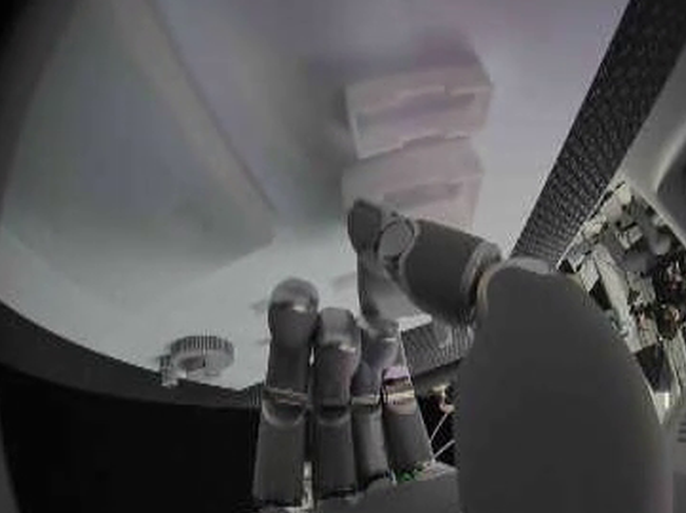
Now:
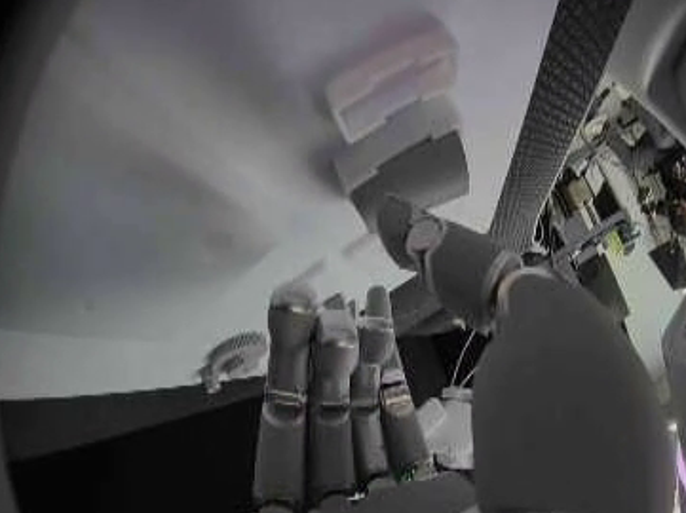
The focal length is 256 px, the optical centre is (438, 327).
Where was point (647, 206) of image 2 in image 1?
[636, 308]
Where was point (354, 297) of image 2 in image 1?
hidden
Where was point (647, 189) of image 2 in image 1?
[637, 291]
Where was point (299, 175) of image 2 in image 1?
[300, 178]
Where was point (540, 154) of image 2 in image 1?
[547, 236]
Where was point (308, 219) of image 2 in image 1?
[301, 233]
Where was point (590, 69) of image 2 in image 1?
[609, 156]
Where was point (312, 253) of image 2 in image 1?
[299, 273]
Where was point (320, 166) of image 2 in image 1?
[324, 176]
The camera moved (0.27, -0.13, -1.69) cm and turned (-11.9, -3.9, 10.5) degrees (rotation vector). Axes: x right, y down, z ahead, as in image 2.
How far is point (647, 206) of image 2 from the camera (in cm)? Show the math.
In image 1: (636, 308)
Lens distortion: too large to triangulate
Depth by eye ≈ 195.2 cm
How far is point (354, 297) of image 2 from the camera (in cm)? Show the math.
In image 1: hidden, so can't triangulate
Depth by eye ≈ 28.6 cm
